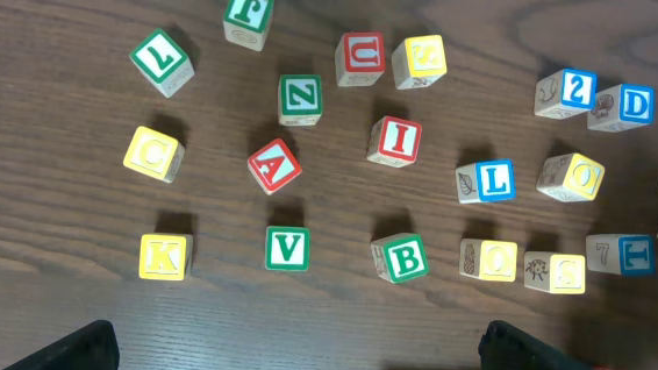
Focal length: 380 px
Dragging the mouse pointer from the wooden block @ (155, 155) to the wooden cube @ (570, 179) in this image, which way would it move, right or left?
a. right b. left
Answer: a
In a horizontally flipped copy of this image, which side of the wooden cube @ (570, 179) would the wooden block @ (155, 155) be on, left or right?
a. right b. left
Answer: a
